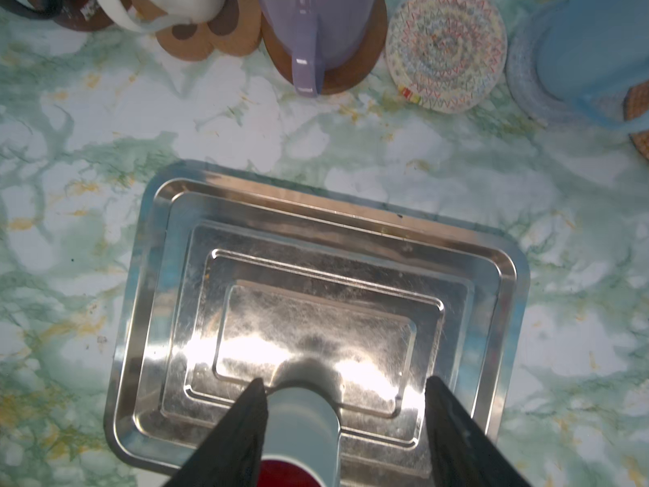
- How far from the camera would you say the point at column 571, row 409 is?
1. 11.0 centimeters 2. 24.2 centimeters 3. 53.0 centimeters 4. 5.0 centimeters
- 2. 24.2 centimeters
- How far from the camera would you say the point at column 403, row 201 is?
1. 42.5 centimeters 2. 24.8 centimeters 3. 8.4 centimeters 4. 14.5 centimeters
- 2. 24.8 centimeters
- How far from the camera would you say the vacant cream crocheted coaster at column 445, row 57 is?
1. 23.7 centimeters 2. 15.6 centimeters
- 1. 23.7 centimeters
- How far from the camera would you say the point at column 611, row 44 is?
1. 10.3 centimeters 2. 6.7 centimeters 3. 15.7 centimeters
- 3. 15.7 centimeters
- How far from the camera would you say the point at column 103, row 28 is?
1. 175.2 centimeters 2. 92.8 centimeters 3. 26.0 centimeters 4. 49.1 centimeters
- 3. 26.0 centimeters
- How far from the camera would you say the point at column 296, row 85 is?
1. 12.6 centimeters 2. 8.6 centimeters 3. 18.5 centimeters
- 3. 18.5 centimeters
